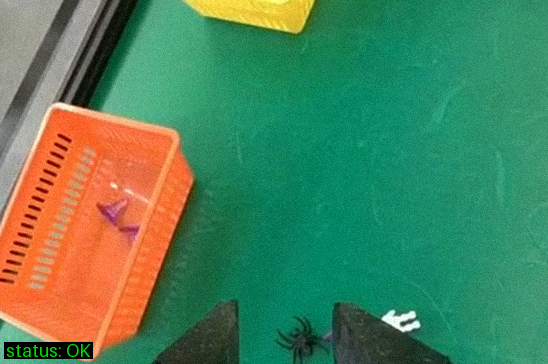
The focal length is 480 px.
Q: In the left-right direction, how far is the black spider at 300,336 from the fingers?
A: right by 0.025 m
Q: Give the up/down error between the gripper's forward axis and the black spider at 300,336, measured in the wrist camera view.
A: down by 0.106 m
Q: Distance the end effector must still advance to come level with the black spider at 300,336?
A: approximately 0.166 m
